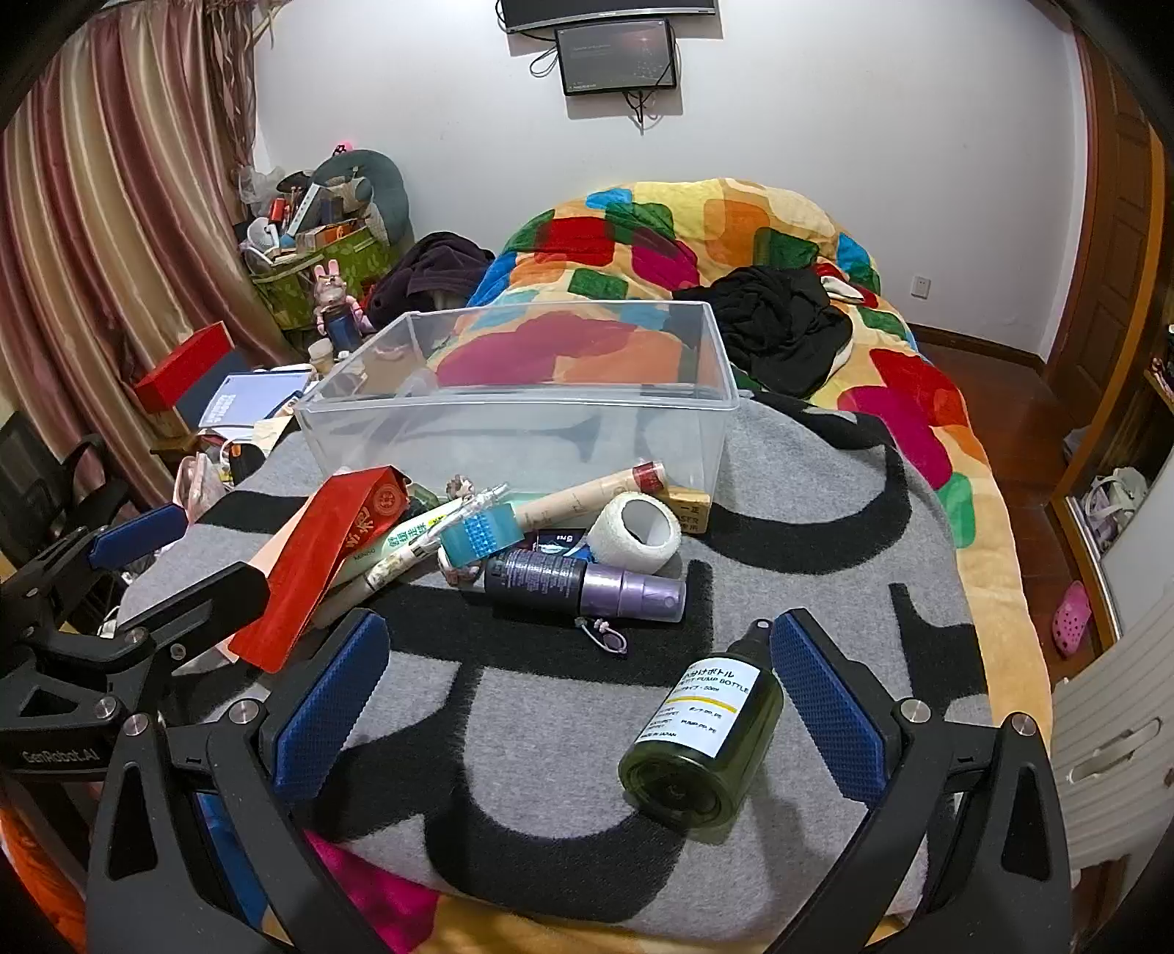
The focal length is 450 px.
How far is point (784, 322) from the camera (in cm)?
63.3
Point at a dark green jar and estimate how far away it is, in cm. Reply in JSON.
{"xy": [690, 766], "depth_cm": 10.7}
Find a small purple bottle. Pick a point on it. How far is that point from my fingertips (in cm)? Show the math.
Where the fingertips would meet: pixel (580, 612), depth ≈ 12.9 cm
Small purple bottle: pixel (544, 581), depth ≈ 19.1 cm
Ahead = object depth − fingertip depth = 19.1 − 12.9 = 6.2 cm
Right of the fingertips ≈ -1.5 cm
Down from the fingertips ≈ 0.4 cm
Straight-line distance = √(ahead² + right² + down²) = √(6.2² + (-1.5)² + 0.4²) = 6.4 cm
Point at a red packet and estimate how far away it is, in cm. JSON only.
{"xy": [352, 508], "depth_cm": 21.1}
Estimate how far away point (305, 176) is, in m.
1.380
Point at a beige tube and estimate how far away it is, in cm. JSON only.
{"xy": [646, 478], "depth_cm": 22.0}
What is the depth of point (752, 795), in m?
0.131
